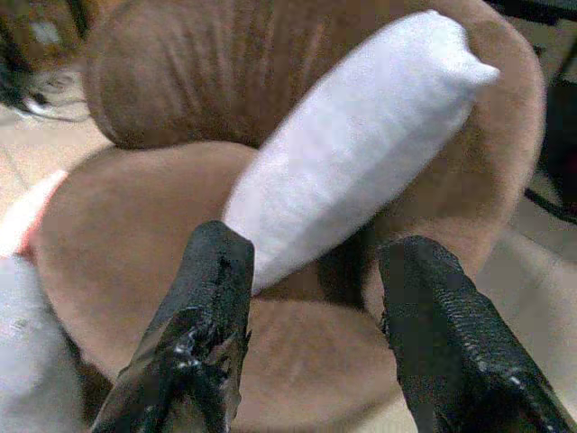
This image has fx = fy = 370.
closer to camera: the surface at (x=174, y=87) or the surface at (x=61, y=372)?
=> The surface at (x=61, y=372)
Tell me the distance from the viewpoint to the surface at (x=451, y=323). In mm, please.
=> 64 millimeters
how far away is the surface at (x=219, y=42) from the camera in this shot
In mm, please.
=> 742 millimeters
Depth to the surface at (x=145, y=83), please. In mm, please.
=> 746 millimeters
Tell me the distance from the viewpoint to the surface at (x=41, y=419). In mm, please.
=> 492 millimeters
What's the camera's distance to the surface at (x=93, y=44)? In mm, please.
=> 709 millimeters
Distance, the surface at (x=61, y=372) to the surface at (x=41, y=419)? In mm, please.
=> 61 millimeters
